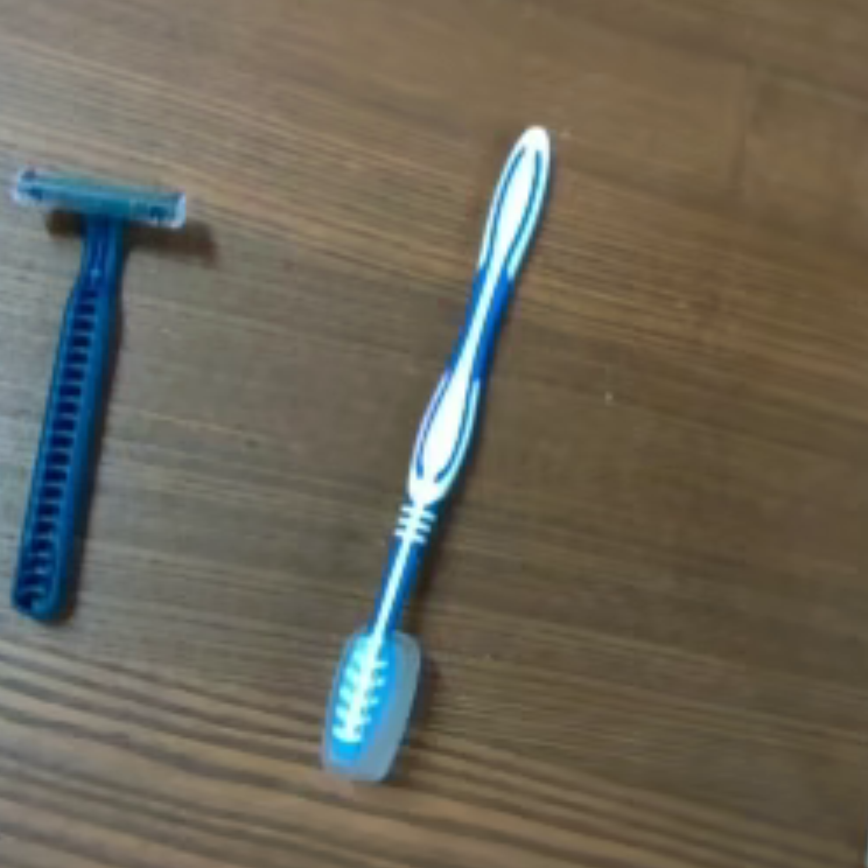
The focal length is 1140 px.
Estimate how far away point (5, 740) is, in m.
0.274
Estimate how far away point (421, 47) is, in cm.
33.9
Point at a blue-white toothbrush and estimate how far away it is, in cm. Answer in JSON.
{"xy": [376, 673], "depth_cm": 27.5}
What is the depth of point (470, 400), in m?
0.308
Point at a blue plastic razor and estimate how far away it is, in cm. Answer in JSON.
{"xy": [113, 208], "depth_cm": 29.2}
